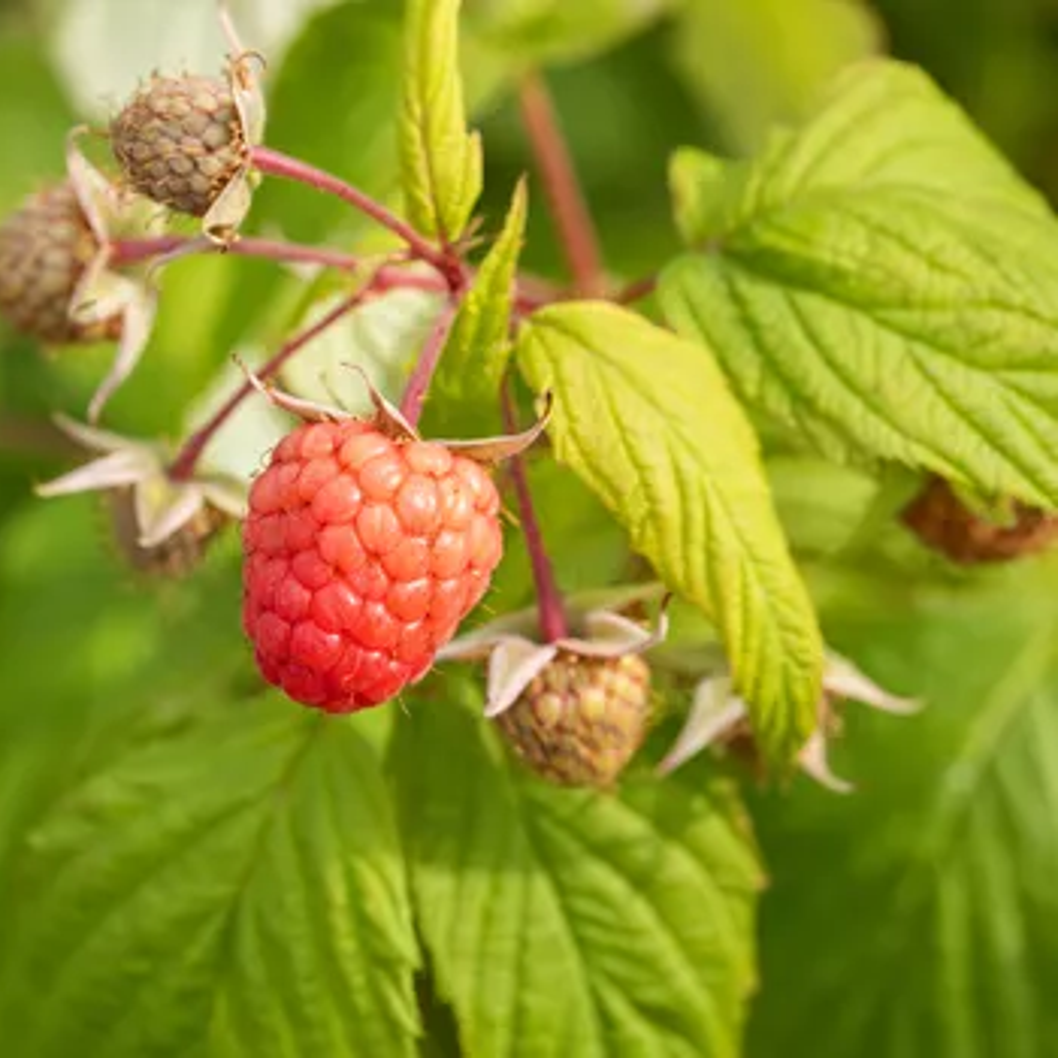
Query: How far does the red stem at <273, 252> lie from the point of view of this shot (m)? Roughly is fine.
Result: 0.24
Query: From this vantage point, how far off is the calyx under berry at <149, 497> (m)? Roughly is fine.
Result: 0.25
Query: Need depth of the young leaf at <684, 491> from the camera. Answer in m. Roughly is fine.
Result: 0.23
